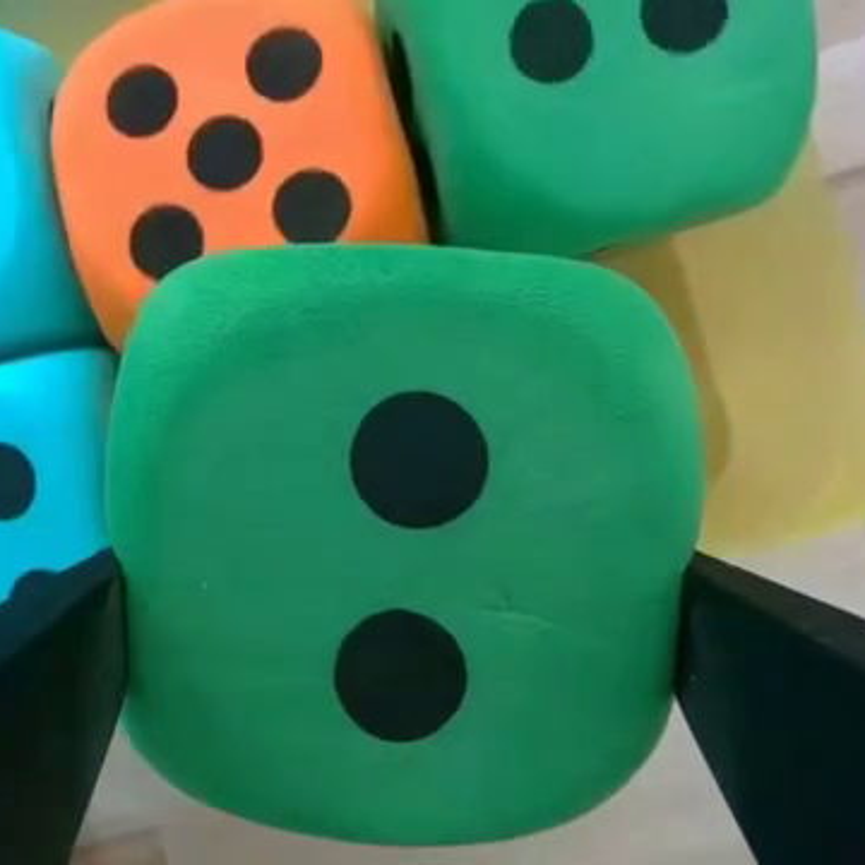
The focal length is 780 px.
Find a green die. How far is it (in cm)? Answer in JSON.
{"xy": [613, 111], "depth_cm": 15.1}
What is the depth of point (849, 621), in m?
0.082
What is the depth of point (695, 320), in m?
0.234
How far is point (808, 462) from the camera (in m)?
0.228
